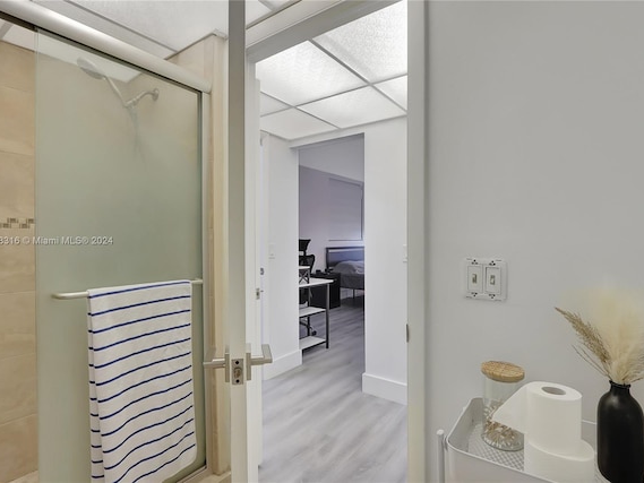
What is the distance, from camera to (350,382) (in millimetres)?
2825

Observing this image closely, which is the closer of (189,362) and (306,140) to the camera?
(189,362)

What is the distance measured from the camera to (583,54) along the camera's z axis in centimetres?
80

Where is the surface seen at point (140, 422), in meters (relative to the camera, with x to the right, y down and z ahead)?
(-0.73, 0.73, 1.37)

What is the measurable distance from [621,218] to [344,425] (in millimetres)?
1988

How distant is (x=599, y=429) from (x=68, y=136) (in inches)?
69.1

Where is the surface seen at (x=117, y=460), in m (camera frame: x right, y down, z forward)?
(-0.77, 0.83, 1.28)

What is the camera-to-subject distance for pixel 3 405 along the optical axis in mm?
1644

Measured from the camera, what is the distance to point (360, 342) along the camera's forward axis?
12.8ft

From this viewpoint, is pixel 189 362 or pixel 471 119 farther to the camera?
pixel 189 362

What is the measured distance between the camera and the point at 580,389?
81cm

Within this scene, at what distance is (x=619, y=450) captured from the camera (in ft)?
2.00

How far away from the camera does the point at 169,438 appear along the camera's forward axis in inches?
58.8

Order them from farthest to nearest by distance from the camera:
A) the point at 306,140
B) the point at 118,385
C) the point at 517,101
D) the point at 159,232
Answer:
the point at 306,140 > the point at 159,232 > the point at 118,385 > the point at 517,101

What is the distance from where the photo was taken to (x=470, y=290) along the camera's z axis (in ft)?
3.14

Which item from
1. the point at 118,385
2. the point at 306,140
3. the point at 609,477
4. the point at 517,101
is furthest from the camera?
the point at 306,140

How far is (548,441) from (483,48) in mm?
979

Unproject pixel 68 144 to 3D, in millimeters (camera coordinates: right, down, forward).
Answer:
(-916, -353, 1236)

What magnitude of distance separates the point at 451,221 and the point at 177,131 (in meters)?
1.32

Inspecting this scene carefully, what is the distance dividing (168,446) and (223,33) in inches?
76.5

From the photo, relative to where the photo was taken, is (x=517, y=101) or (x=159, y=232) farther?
(x=159, y=232)

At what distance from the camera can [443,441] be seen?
0.77 meters

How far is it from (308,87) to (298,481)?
218 centimetres
